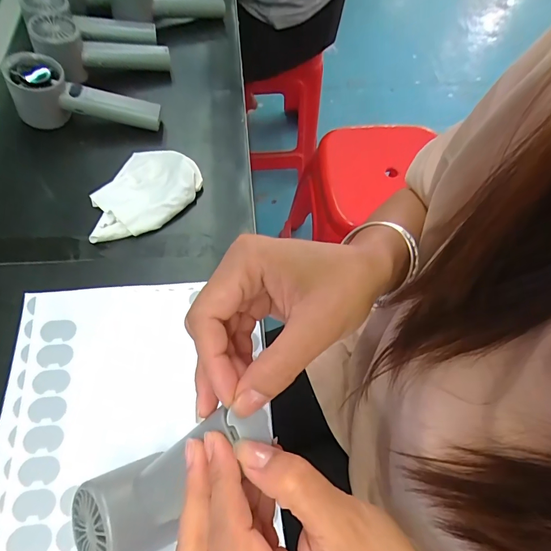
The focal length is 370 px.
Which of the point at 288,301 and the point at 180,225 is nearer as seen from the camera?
the point at 288,301

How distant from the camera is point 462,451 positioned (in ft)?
0.73

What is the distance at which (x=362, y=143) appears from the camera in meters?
0.92

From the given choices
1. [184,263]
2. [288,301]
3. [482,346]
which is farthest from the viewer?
[184,263]

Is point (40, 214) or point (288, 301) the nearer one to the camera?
point (288, 301)

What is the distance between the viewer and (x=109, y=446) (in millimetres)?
279

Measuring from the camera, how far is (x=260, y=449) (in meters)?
0.16

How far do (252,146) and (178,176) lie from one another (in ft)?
4.60

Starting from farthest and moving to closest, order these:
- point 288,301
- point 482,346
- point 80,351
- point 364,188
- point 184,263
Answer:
point 364,188, point 184,263, point 80,351, point 482,346, point 288,301

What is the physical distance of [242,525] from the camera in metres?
0.14

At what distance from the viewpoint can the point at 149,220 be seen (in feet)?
1.25

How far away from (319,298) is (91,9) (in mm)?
646

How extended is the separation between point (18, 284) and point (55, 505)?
0.639ft

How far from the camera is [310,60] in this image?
3.375 feet

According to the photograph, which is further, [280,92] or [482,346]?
[280,92]

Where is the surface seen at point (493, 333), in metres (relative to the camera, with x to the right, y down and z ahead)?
(0.124, 0.033, 0.216)

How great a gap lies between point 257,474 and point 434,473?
139mm

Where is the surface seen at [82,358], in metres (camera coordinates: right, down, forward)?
(-0.167, 0.071, 0.314)

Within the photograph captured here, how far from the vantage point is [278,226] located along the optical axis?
4.921 feet

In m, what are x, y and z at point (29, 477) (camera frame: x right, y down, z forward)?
(-0.184, 0.151, 0.270)

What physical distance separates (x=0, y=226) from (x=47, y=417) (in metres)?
0.21

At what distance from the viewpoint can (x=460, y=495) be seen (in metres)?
0.21

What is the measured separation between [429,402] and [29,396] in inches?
12.06
